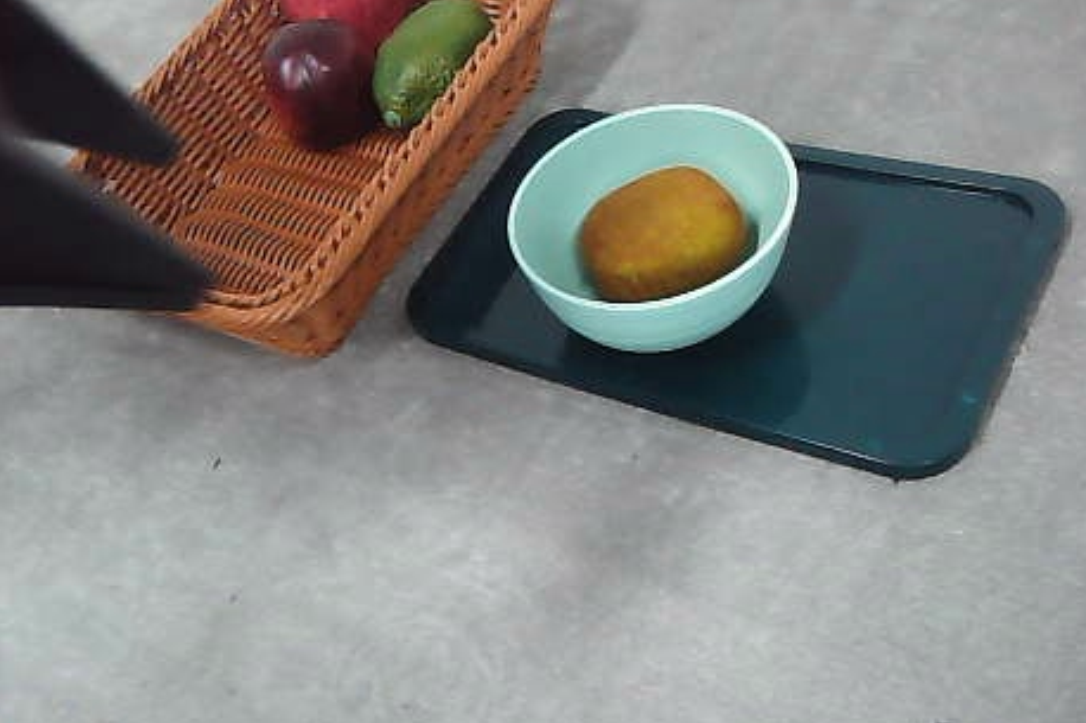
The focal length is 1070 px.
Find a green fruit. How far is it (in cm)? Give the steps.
Position in the image: (430, 46)
Endpoints: (379, 109), (468, 0)
Apparent size = √((468 − 379)² + (109 − 0)²) = 141 px
Real size ≈ 7.4 cm
Depth = focal length × real size ÷ apparent size = 1070 × 7.4 ÷ 141 = 56.2 cm
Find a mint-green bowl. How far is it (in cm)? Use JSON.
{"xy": [631, 143], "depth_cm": 48.2}
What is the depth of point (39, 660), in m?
0.459
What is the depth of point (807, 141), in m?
0.525
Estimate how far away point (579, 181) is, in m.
0.484
